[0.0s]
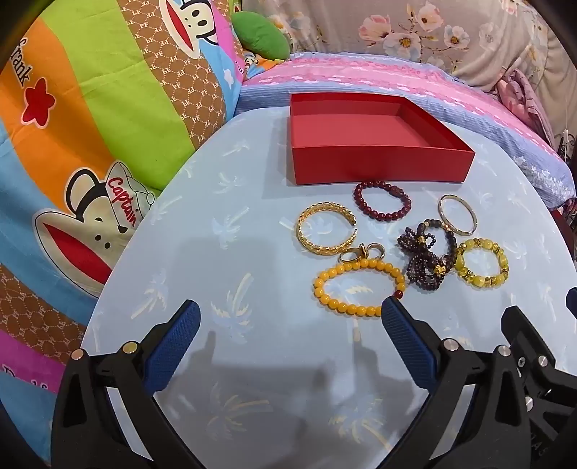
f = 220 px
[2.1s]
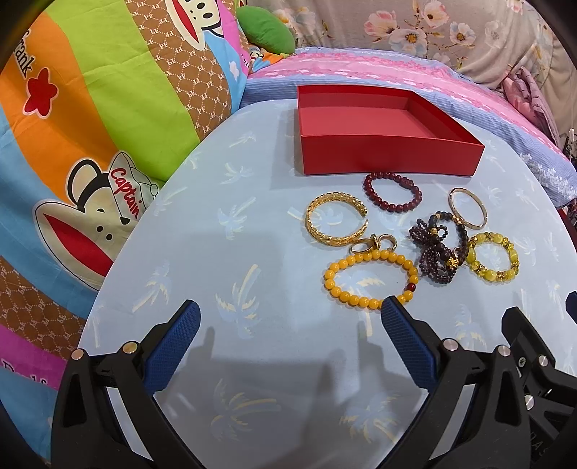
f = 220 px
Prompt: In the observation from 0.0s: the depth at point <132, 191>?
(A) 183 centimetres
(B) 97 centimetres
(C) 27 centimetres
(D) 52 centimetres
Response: C

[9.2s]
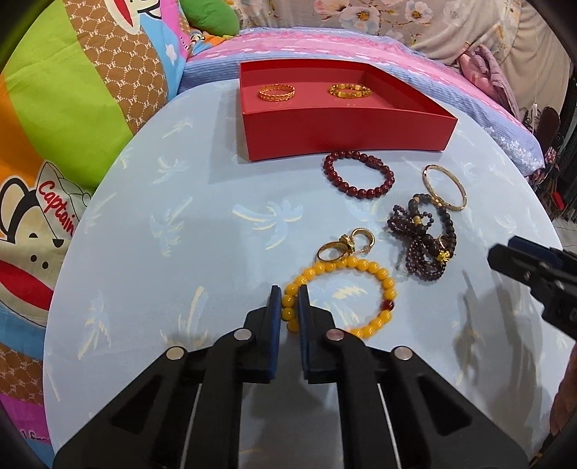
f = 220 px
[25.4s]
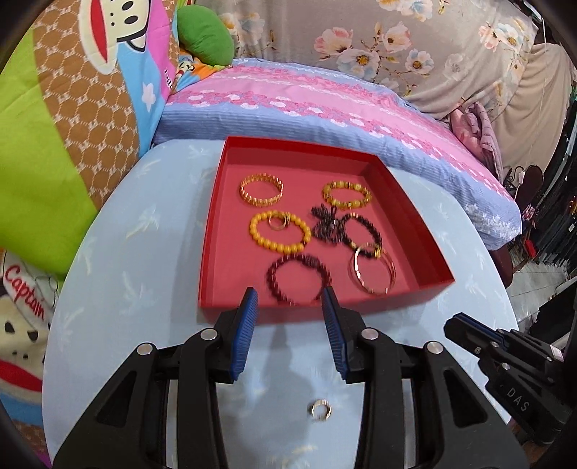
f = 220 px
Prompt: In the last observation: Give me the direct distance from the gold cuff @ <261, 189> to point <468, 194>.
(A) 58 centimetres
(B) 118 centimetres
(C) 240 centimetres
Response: A

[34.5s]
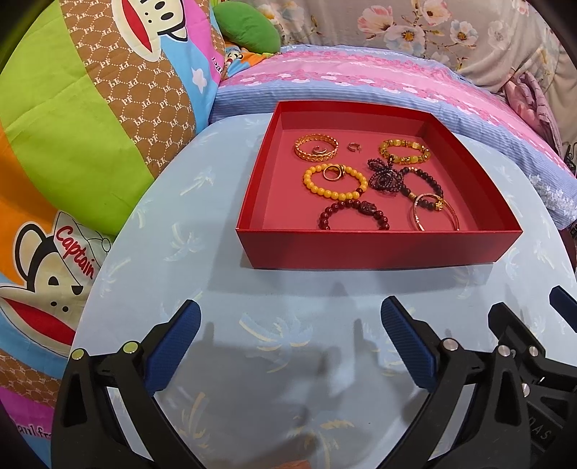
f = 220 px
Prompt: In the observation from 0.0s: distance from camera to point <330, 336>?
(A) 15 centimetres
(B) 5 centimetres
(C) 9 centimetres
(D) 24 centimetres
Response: A

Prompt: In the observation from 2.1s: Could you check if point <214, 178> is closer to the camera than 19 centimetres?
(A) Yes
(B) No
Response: B

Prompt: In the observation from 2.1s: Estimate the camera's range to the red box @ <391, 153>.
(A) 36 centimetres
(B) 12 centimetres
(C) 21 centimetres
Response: C

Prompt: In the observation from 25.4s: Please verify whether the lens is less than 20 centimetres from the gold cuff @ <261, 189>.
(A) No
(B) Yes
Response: A

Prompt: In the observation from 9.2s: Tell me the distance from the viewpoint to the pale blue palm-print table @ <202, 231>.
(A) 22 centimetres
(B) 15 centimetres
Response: B

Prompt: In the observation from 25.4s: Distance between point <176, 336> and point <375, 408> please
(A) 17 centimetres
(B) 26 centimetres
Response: A

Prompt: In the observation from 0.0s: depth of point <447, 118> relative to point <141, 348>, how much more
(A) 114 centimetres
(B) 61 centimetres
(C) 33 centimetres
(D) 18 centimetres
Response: C

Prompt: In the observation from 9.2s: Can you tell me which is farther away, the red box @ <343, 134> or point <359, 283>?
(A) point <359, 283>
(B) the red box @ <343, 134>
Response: B

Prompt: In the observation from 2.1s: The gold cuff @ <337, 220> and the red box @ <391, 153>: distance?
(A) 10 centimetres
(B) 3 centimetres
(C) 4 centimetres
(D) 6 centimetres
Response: A

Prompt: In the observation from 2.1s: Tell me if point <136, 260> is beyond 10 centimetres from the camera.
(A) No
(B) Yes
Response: B

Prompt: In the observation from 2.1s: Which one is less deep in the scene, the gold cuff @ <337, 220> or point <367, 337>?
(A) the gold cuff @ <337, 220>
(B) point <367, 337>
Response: B

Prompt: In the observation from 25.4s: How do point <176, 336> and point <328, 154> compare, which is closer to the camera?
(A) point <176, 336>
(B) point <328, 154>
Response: A

